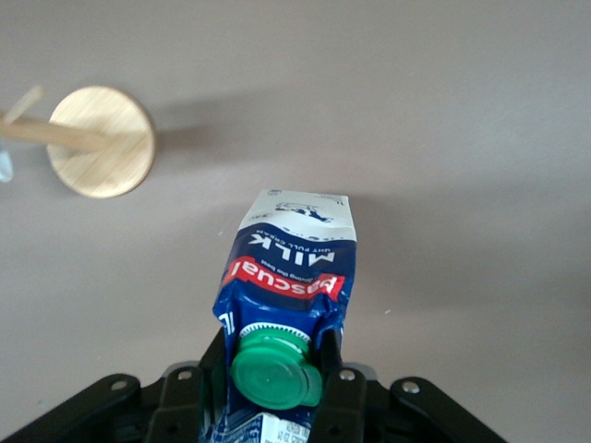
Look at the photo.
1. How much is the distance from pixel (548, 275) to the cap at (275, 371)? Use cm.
39 centimetres
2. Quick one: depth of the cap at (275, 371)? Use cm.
13 centimetres
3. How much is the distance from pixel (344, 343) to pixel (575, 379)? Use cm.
27 centimetres
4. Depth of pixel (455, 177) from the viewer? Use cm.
39 centimetres
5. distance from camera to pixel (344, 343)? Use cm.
43 centimetres
